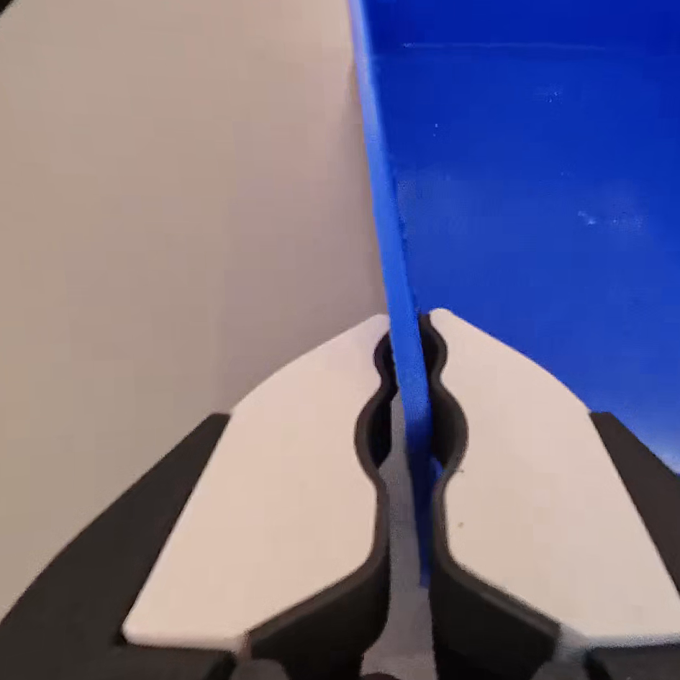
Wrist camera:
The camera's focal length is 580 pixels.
The spot at (173,213) appears at a camera distance of 26 cm.
The spot at (206,556) appears at a camera distance of 7 cm.
The spot at (213,165) appears at a camera distance of 28 cm.
The spot at (641,70) appears at a camera distance of 31 cm.
The spot at (250,38) appears at a camera distance of 33 cm.
